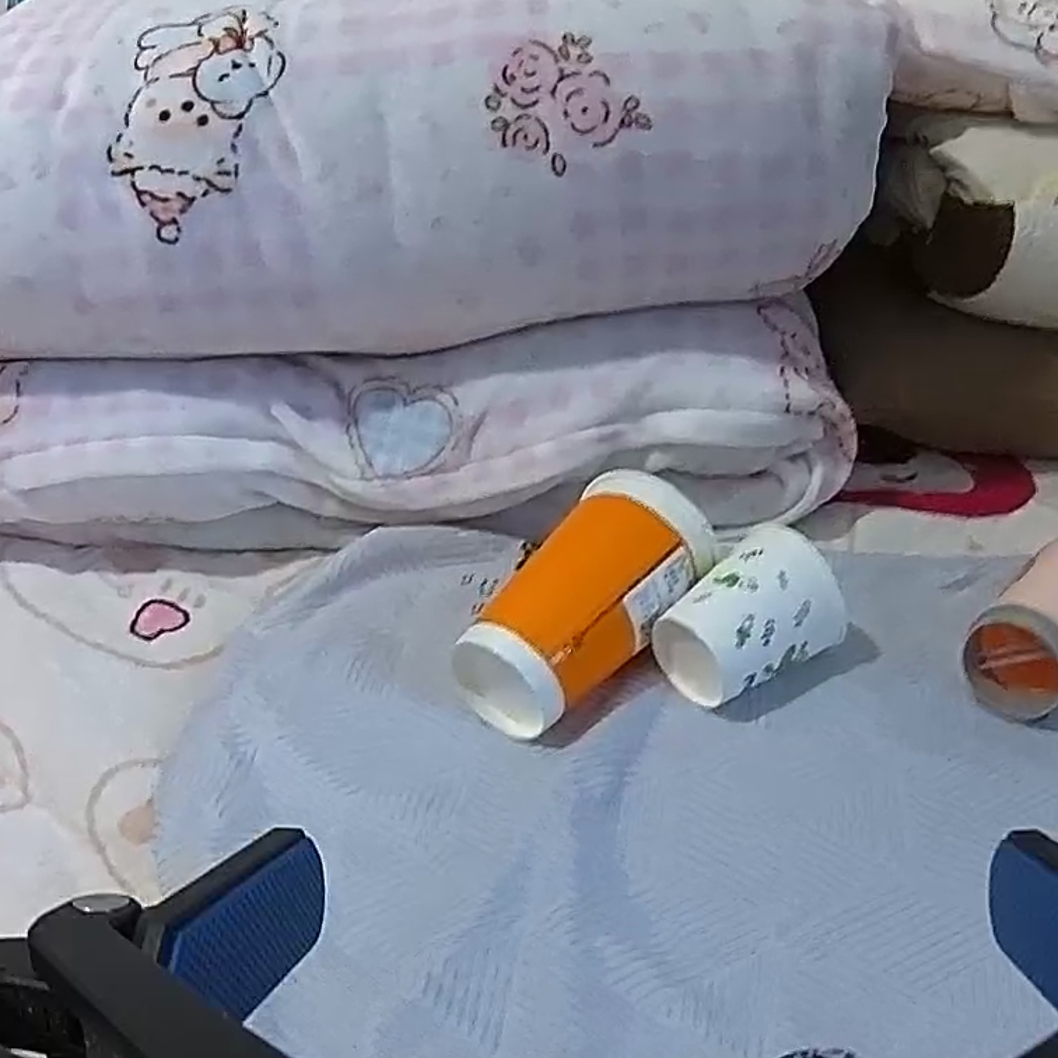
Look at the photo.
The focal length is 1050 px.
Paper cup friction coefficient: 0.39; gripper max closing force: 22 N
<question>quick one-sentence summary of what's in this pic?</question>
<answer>A gripper with two jaws is over a bed where paper cups lie on their sides on a cloth, with folded patterned bedding stacked behind them.</answer>
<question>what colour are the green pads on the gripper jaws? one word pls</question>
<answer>Blue</answer>
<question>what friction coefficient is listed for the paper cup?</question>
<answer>0.39</answer>
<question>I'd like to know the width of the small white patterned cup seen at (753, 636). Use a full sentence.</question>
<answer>In reality, the small white patterned cup seen at (753, 636) is 0.063 meters wide.</answer>
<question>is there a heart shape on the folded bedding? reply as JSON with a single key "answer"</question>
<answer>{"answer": "yes"}</answer>
